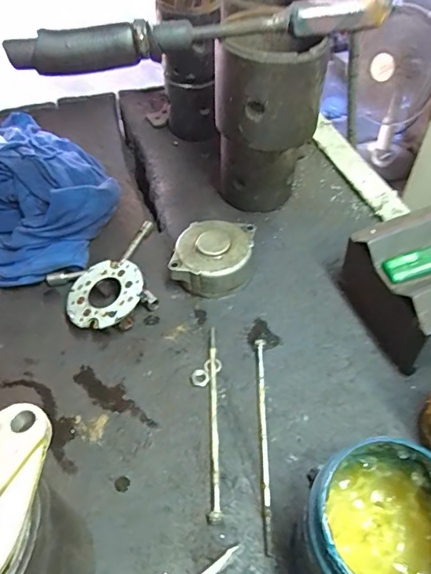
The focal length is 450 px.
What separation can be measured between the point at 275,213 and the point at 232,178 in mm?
68

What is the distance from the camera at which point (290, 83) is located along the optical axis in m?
0.33

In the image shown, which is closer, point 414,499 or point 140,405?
point 414,499

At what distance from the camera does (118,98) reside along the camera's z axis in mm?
725

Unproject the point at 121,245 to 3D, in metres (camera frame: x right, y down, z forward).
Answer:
(-0.113, -0.051, 0.561)

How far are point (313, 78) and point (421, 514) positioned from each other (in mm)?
311

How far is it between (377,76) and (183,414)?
183.6 cm

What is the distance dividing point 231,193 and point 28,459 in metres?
0.37

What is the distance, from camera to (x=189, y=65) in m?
0.56

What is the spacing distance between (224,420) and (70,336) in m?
0.18

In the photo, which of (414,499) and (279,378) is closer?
(414,499)

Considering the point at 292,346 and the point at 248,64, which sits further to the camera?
the point at 292,346

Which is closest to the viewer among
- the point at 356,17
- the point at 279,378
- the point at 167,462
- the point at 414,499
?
the point at 414,499

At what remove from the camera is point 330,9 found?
31.4 cm

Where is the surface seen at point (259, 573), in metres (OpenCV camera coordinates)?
(0.031, 0.198, 0.320)

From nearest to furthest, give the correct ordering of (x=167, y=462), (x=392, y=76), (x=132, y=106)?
1. (x=167, y=462)
2. (x=132, y=106)
3. (x=392, y=76)

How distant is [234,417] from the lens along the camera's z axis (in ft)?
1.28

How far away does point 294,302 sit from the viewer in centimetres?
46.4

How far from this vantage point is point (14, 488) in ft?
0.78

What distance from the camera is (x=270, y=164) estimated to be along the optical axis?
0.49 m

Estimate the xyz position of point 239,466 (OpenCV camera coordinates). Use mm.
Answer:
(20, 141, 364)

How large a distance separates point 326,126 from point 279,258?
25.8 centimetres

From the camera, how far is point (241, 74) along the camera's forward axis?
33.4 centimetres
